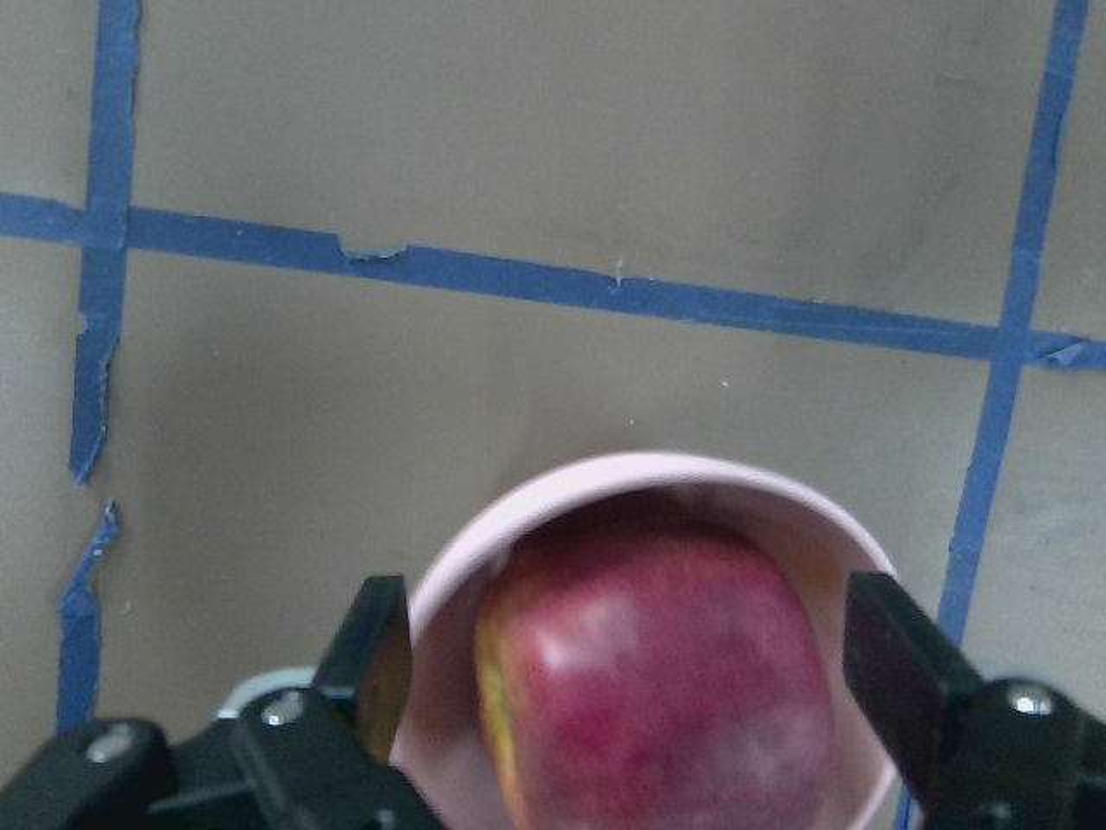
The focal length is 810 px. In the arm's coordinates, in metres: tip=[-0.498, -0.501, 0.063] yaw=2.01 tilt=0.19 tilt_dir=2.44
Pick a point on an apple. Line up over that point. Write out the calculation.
Apple: pixel (650, 675)
Where the gripper would land: (619, 598)
Offset right in the image ≈ 0.005 m
Offset up in the image ≈ -0.013 m
Image right, in the arm's axes = (cos(yaw), sin(yaw)) = (cos(2.01), sin(2.01)) = (-0.425, 0.905)
Image up, in the arm's axes = (-sin(yaw), cos(yaw)) = (-0.905, -0.425)
Move = offset right × image right + offset up × image up = 0.005 × (-0.425, 0.905) + (-0.013) × (-0.905, -0.425) = (0.010, 0.010) m
Target = tip + move = (-0.498, -0.501) + (0.010, 0.010) = (-0.488, -0.491) m
Distance to move = √(0.010² + 0.010²) = 0.014 m
Lined up before moving (within 0.02 m)? 0.014 < 0.02, so yes
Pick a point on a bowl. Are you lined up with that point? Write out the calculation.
Bowl: pixel (800, 528)
Where the gripper would land: (619, 598)
Offset right in the image ≈ 0.058 m
Offset up in the image ≈ 0.001 m
Image right, in the arm's axes = (cos(yaw), sin(yaw)) = (cos(2.01), sin(2.01)) = (-0.425, 0.905)
Image up, in the arm's axes = (-sin(yaw), cos(yaw)) = (-0.905, -0.425)
Move = offset right × image right + offset up × image up = 0.058 × (-0.425, 0.905) + 0.001 × (-0.905, -0.425) = (-0.026, 0.052) m
Target = tip + move = (-0.498, -0.501) + (-0.026, 0.052) = (-0.524, -0.449) m
Distance to move = √((-0.026)² + 0.052²) = 0.058 m
Lined up (within 0.02 m)? 0.058 ≥ 0.02, so no
